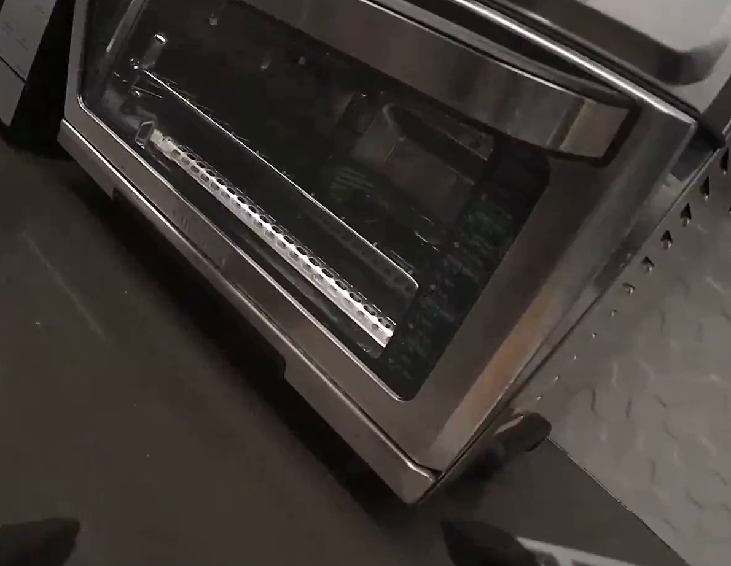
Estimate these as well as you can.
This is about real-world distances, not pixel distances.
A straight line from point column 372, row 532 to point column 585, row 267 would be 0.168 m long.
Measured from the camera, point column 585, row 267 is 0.262 m away.
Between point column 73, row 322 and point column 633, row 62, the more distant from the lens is point column 73, row 322.
